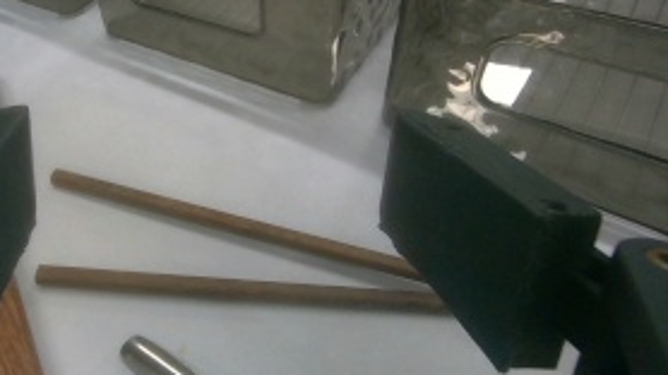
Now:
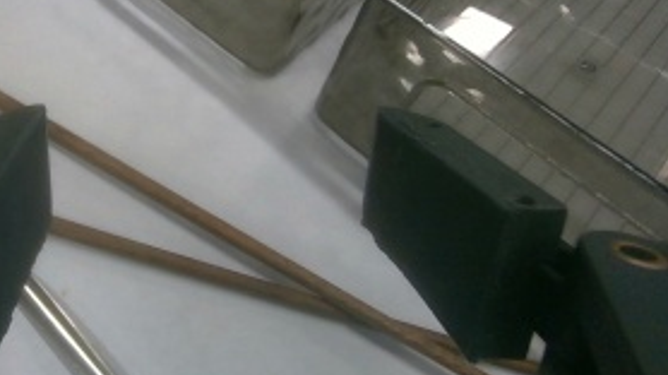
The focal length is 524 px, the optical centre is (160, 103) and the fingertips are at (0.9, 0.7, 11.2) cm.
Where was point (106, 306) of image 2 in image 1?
[232, 355]
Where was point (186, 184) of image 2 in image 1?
[278, 217]
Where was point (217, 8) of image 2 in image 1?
[260, 53]
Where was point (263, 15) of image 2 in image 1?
[306, 44]
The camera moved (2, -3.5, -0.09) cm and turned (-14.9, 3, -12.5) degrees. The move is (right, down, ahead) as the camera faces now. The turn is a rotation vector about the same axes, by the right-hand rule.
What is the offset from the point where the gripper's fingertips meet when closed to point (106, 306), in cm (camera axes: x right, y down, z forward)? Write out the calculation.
Match in image 1: (232, 355)
Lens distortion: small
Without the rotation = (232, 355) rotated by (14.9, -3, 12.5) degrees = (162, 209)
Shift in y = 209 - 306 = -97 px
Pixels from centre = 209 - 103 = 106 px
Depth = (focal length · move down - pixels from centre · move ahead) / shift = (524 · (-3.5) - 106 · (-0.09)) / (-97) = (-1834 - (-9.54)) / (-97) = -1824.46 / (-97) = 18.8 cm
Right of the camera = (x - centre x) · depth / focal length = (106 - 160) · 18.8 / 524 = -1.9 cm
Down from the camera = (y - centre y) · depth / focal length = (306 - 103) · 18.8 / 524 = 7.3 cm
From the fingertips = (right, down, depth) - fingertips = (-1.9, 7.3, 18.8) - (0.9, 0.7, 11.2) = (-2.8, 6.6, 7.6) cm
Between the fingers? no
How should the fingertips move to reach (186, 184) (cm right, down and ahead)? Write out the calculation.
Match in image 1: (278, 217)
Lens distortion: small
Without the rotation = (278, 217) rotated by (14.9, -3, 12.5) degrees = (235, 99)
Shift in y = 99 - 184 = -85 px
Pixels from centre = 99 - 103 = -4 px
Depth = (focal length · move down - pixels from centre · move ahead) / shift = (524 · (-3.5) - (-4) · (-0.09)) / (-85) = (-1834 - 0.36) / (-85) = -1834.36 / (-85) = 21.6 cm
Right of the camera = (x - centre x) · depth / focal length = (186 - 160) · 21.6 / 524 = 1.1 cm
Down from the camera = (y - centre y) · depth / focal length = (184 - 103) · 21.6 / 524 = 3.3 cm
From the fingertips = (right, down, depth) - fingertips = (1.1, 3.3, 21.6) - (0.9, 0.7, 11.2) = (0.2, 2.6, 10.4) cm
Between the fingers? no
